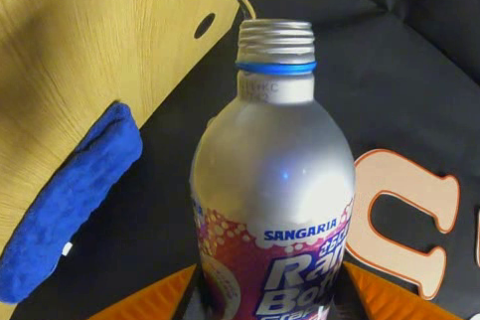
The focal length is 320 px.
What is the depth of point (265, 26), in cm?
9.2
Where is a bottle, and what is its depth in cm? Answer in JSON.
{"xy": [270, 173], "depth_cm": 8.8}
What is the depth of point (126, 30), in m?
0.27
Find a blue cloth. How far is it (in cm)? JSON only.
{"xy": [107, 151], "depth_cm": 34.0}
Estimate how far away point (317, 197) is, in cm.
9.0
